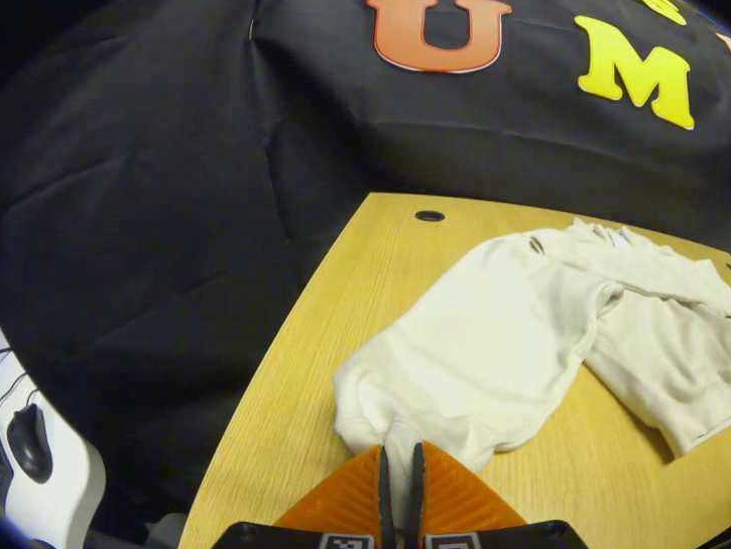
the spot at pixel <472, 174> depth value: 63 centimeters
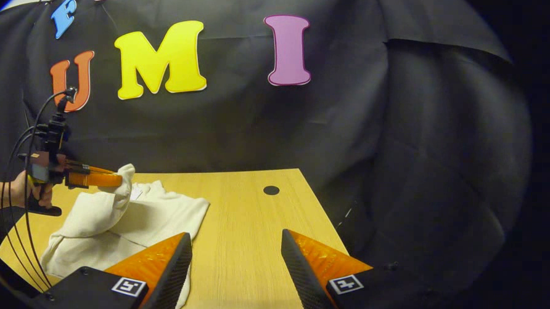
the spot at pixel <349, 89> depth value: 67 centimeters
